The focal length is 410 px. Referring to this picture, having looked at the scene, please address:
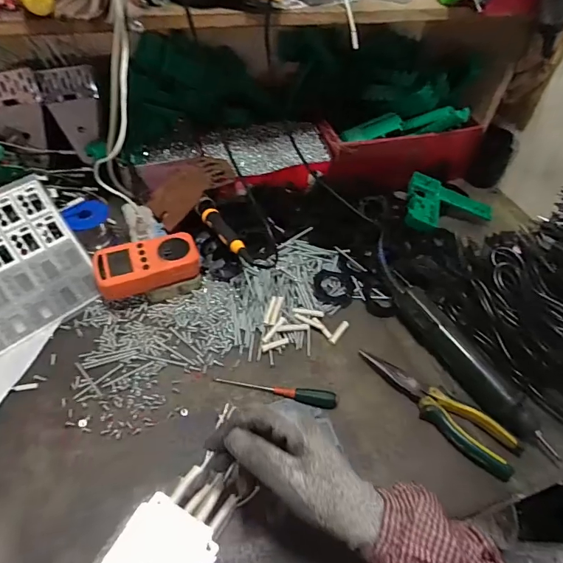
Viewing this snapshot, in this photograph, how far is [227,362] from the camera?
0.513 metres

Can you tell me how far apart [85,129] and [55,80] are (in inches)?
2.79

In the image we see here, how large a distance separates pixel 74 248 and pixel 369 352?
41.1cm

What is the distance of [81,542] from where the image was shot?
39.3 cm

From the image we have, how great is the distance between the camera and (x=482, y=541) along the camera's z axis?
319mm

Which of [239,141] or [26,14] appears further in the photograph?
[239,141]

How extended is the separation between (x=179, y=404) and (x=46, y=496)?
0.485ft

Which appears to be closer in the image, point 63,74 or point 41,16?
point 41,16

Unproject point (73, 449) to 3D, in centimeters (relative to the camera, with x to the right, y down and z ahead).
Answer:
(-21.9, 17.6, 44.0)

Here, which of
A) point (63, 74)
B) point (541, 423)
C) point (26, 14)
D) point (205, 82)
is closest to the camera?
point (26, 14)

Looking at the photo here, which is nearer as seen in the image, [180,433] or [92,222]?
[180,433]

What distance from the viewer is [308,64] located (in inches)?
29.54

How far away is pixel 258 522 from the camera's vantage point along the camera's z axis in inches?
16.23

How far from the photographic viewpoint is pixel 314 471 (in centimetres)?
31.4

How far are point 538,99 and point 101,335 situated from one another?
0.777m

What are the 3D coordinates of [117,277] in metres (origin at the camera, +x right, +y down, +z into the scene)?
(-0.201, -0.006, 0.505)

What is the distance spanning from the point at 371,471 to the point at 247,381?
169 mm

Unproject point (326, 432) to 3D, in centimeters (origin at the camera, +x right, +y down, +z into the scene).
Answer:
(5.1, 16.8, 46.9)

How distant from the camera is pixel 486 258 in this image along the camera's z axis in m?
0.603

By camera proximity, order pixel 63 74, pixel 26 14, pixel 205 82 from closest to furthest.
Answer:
pixel 26 14 → pixel 63 74 → pixel 205 82

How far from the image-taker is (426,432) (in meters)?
0.470

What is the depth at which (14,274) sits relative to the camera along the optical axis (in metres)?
0.507

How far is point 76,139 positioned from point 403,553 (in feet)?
2.063
